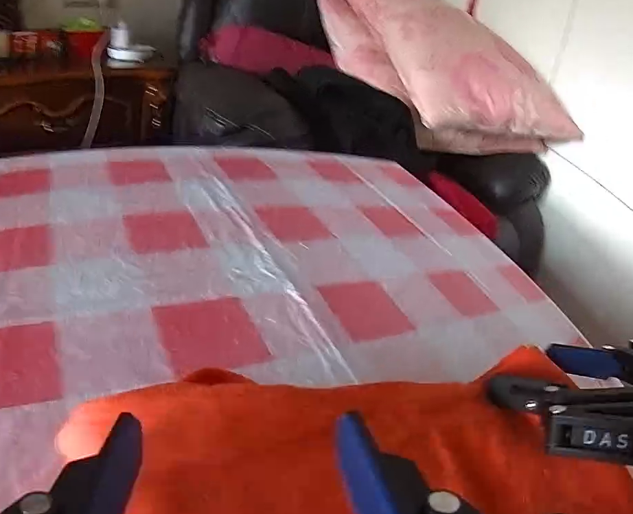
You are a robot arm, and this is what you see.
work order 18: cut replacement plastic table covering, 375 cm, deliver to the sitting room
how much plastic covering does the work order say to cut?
it says to cut 375 cm of it.
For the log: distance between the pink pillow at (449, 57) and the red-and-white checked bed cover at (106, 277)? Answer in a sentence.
distance from the pink pillow at (449, 57) to the red-and-white checked bed cover at (106, 277) is roughly 829mm
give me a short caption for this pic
orange cloth on a checked tablecloth
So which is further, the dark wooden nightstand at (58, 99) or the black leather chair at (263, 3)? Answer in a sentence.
Checking the dark wooden nightstand at (58, 99) against the black leather chair at (263, 3), the farther from the camera turns out to be the black leather chair.
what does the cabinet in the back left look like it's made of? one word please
wood
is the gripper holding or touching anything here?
the jaws at the bottom are over the orange cloth, but it's not clear if they're touching it, while another gripper on the right seems to have hold of the cloth's corner.
